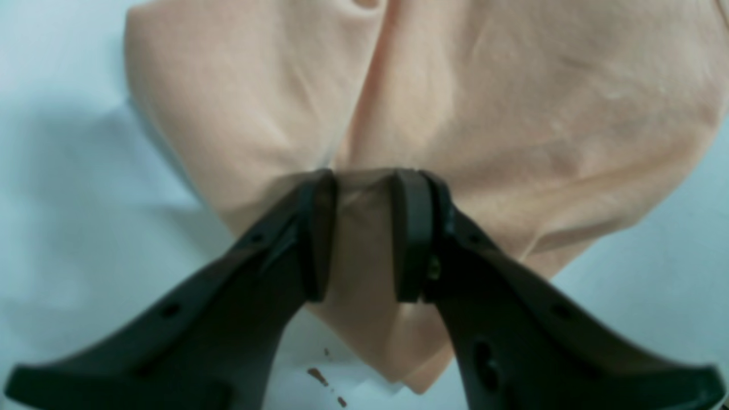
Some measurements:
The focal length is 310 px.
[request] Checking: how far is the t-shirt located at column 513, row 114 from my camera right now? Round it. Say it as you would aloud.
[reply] twelve centimetres
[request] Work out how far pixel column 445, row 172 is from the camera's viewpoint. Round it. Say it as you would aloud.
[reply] twelve centimetres
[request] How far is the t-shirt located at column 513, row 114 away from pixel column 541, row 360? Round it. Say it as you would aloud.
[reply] ten centimetres
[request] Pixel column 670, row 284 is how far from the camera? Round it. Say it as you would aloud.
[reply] fourteen centimetres
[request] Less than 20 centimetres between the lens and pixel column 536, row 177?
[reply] yes
